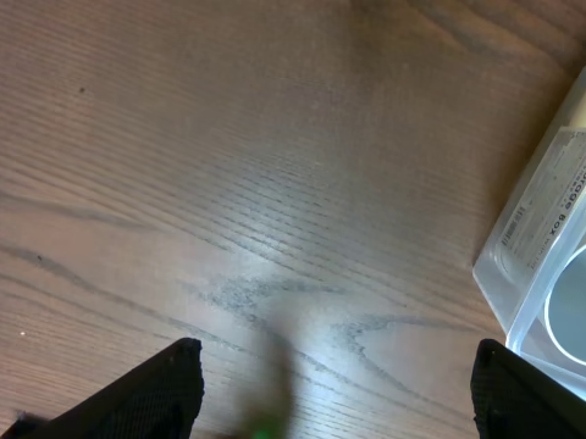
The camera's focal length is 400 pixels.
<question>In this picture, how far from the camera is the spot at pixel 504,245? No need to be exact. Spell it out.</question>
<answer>nine inches</answer>
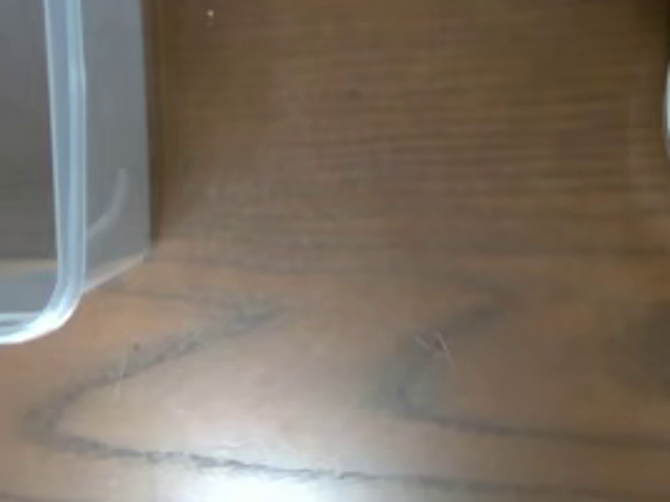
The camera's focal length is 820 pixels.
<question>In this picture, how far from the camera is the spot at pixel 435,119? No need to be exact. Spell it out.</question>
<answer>twelve inches</answer>
